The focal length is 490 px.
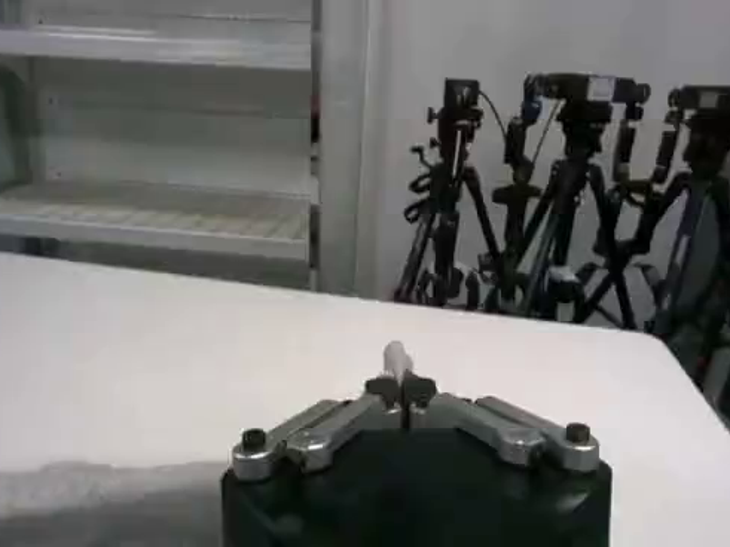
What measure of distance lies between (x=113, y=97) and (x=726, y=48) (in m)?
1.658

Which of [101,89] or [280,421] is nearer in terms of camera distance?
[280,421]

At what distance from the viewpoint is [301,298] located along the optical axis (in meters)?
0.617

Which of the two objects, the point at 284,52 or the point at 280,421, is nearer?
the point at 280,421

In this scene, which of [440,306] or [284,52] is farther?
[440,306]

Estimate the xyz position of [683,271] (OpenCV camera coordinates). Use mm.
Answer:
(656, -5, 980)

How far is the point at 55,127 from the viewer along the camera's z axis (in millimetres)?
1416

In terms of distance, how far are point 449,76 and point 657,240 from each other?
748 mm

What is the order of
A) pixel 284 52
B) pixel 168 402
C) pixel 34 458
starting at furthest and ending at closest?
pixel 284 52 > pixel 168 402 > pixel 34 458

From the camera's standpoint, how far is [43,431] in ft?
1.235

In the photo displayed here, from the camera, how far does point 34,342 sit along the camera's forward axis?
0.500 metres

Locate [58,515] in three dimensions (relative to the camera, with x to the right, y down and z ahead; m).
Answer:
(-0.188, 0.148, 0.306)

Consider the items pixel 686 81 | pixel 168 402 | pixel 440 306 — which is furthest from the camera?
pixel 686 81

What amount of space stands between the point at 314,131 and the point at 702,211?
2.719ft

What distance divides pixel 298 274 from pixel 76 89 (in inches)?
30.71

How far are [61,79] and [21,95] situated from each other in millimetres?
124

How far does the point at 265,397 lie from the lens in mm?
426

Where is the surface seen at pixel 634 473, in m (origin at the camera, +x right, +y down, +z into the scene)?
(0.202, 0.150, 0.355)

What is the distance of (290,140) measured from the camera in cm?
133.2

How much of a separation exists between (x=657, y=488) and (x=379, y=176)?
1210 mm

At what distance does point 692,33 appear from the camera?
50.16 inches

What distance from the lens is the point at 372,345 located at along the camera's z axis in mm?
515

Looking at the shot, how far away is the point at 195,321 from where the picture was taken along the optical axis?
55.0 centimetres
